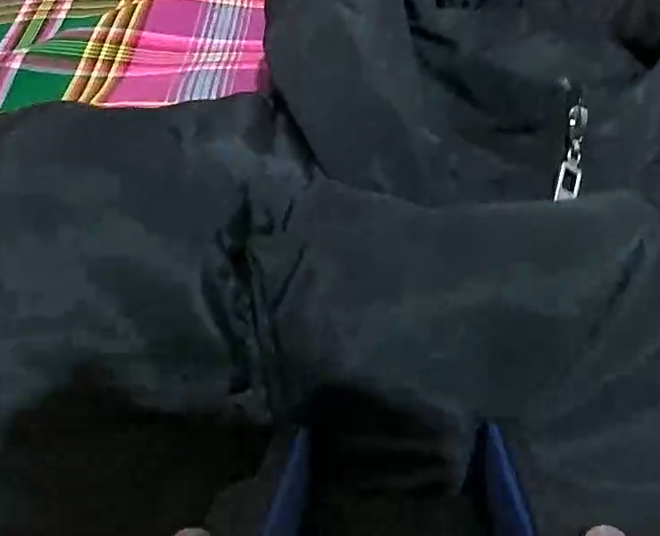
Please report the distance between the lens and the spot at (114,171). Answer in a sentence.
The depth of the spot at (114,171) is 123 mm.
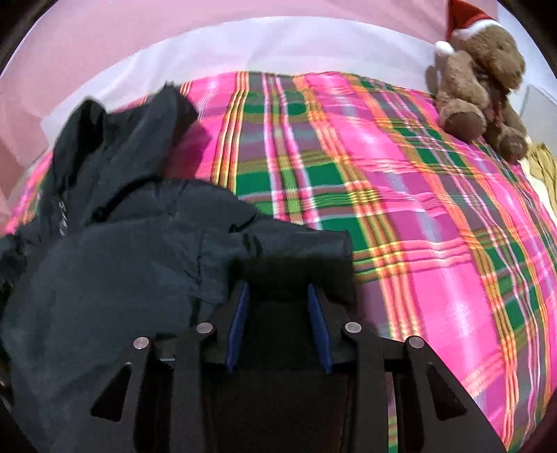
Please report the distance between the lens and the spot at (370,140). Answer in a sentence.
The depth of the spot at (370,140) is 267 mm.
